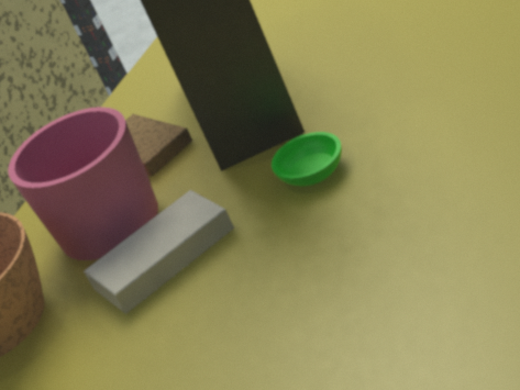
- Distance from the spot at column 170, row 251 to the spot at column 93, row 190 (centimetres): 7.2
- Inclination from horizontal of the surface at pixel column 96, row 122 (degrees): 86
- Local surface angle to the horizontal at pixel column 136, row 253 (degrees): 0
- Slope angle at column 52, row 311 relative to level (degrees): 0
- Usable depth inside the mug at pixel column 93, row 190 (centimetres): 6.8
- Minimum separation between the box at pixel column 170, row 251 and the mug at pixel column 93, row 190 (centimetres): 1.6
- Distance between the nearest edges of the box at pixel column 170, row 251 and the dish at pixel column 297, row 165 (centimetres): 4.6
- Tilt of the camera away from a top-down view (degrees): 56
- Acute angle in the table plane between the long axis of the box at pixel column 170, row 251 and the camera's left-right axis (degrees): 38
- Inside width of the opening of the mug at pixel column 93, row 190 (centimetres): 8.3
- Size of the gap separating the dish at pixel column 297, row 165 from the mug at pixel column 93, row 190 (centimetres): 9.4
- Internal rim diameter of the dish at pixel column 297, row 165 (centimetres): 4.6
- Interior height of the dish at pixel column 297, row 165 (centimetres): 1.2
